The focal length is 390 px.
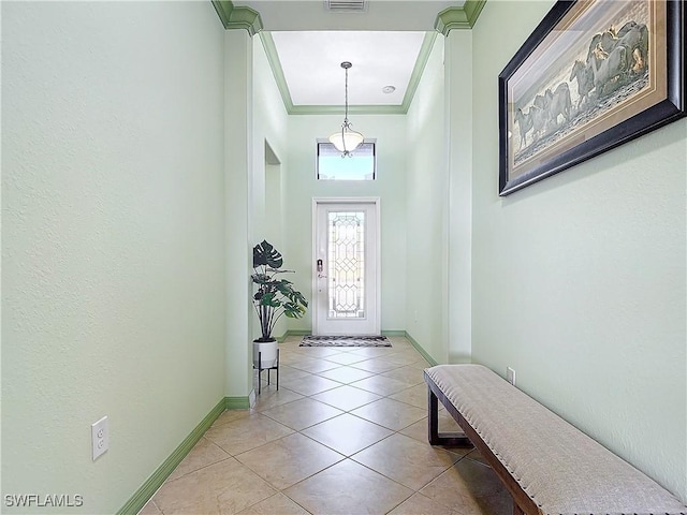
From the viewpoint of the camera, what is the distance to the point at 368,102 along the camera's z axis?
210 inches

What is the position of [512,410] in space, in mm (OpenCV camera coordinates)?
(663, 600, 1536)

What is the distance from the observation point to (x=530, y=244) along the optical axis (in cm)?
185

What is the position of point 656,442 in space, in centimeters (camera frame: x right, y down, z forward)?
(88, 52, 110)

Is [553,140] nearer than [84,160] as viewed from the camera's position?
No

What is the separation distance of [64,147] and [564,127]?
5.73ft

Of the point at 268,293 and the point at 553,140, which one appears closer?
the point at 553,140

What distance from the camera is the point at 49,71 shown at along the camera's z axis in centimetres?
112

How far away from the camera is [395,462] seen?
79.1 inches

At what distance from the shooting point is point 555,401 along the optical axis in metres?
1.62

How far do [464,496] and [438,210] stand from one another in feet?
7.83

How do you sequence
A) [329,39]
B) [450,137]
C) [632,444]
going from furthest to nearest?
[329,39], [450,137], [632,444]

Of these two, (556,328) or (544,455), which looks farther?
(556,328)

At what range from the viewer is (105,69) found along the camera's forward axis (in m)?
1.38

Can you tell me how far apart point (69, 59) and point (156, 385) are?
1.30 metres

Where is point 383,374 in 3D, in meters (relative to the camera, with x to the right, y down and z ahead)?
(0.37, 1.09, 3.64)

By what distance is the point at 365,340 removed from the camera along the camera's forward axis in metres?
5.23

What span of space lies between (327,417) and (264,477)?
2.62ft

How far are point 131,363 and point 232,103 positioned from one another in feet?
6.37

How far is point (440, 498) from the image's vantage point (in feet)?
5.60

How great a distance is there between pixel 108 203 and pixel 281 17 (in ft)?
6.96

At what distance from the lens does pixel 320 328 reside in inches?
221

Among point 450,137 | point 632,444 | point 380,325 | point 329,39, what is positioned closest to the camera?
point 632,444
